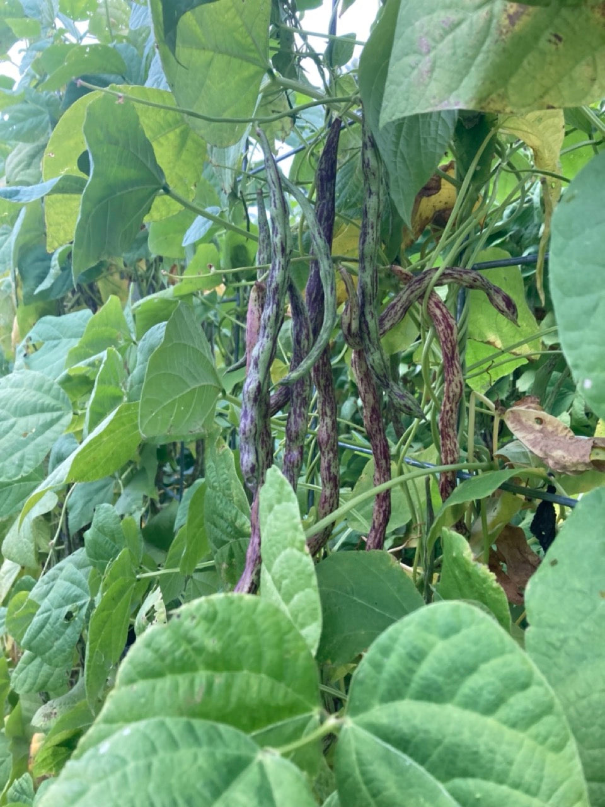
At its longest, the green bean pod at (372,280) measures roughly fifteen centimetres.
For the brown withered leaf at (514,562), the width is three centimetres.
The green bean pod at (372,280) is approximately one centimetre in width.
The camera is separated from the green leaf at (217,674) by twenty-five centimetres.
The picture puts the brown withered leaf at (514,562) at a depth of forty-three centimetres.
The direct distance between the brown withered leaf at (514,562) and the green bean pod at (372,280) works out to eighteen centimetres.
